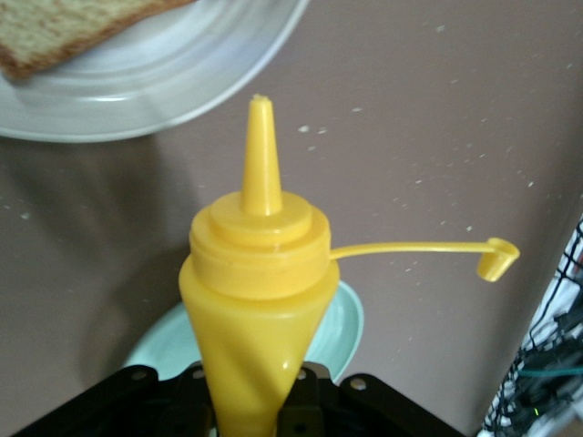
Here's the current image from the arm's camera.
[request] At what distance from the camera does pixel [503, 151] appear? Reply in plain English.
[reply] Relative to the camera, pixel [503, 151] sits at a depth of 12.7 inches.
[request] In this picture, how far from the camera is pixel [375, 86]? Reply in plain English.
[reply] The camera is separated from pixel [375, 86] by 8.8 inches.
[request] the depth at pixel [479, 309]? Reply in plain English.
[reply] The distance from the camera to pixel [479, 309] is 19.1 inches.
[request] Pixel [169, 217] further away than pixel [376, 279]? (yes/no)
[reply] no
[request] Find the distance between pixel [506, 48] and the camera. Reply in plain English.
[reply] The depth of pixel [506, 48] is 10.2 inches.
[request] How far apart are pixel [479, 309] and pixel [169, 217] in real space, point to point? Reply in plain English.
[reply] Measured in 3D, the distance from pixel [479, 309] to pixel [169, 217] is 17.8 inches.
